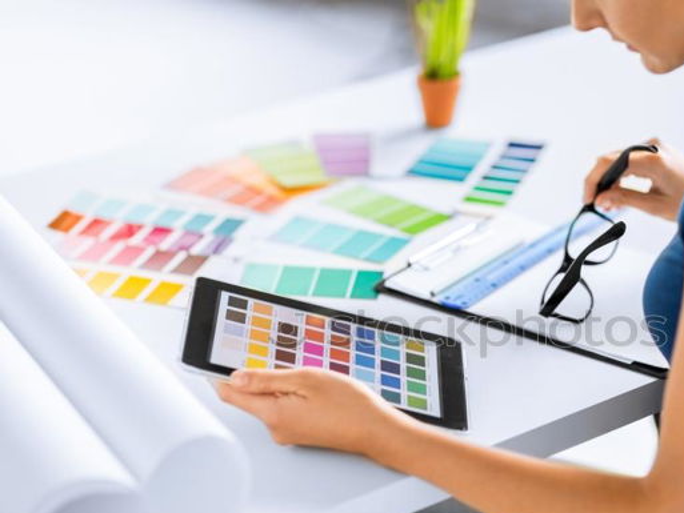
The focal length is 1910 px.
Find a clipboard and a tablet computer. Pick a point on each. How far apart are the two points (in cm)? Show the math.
Clipboard: pixel (520, 273), depth ≈ 149.9 cm
Tablet computer: pixel (326, 347), depth ≈ 138.1 cm
Difference across the image ≈ 15.4 cm
Depth difference = 149.9 − 138.1 = 11.8 cm
Straight-line distance = √(difference across the image² + depth difference²) = √(15.4² + 11.8²) = 19.4 cm
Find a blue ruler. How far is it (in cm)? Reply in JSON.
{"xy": [510, 267], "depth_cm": 150.3}
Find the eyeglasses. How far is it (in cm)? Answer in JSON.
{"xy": [586, 251], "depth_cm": 144.9}
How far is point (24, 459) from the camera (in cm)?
115.3
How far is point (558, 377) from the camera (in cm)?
137.9
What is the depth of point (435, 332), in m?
1.424
